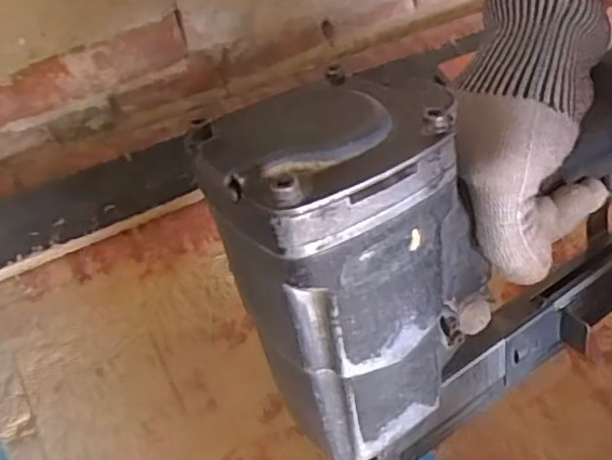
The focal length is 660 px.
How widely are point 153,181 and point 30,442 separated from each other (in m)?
0.22

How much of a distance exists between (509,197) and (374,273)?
0.07 m

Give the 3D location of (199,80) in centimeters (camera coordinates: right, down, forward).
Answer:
(-10.7, -15.3, 68.1)

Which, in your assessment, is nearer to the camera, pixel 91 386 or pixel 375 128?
pixel 375 128

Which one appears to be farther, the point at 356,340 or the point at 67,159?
the point at 67,159

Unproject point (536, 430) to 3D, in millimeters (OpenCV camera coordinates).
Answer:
(166, 144, 464)

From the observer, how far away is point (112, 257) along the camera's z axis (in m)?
0.55

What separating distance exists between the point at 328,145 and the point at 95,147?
467 mm

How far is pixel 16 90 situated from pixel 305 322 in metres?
0.46

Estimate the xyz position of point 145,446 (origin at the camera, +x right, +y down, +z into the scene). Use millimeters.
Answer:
(-105, 143, 454)

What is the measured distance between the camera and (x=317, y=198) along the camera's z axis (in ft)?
0.62

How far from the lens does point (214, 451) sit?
1.502ft

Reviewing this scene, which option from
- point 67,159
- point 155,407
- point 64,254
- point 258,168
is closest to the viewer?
point 258,168

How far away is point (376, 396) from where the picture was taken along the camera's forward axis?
0.26 meters

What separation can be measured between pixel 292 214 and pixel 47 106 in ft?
1.60

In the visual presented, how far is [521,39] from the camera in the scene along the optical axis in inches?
10.36

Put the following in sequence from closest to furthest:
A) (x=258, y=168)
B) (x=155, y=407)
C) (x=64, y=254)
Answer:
(x=258, y=168), (x=155, y=407), (x=64, y=254)

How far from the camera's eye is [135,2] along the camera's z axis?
1.899 feet

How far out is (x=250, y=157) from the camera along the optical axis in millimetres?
205

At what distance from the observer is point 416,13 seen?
2.562 feet

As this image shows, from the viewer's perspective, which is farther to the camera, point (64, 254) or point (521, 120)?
point (64, 254)

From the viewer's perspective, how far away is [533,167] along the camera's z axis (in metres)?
0.25

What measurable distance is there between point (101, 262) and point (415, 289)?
37.3 cm
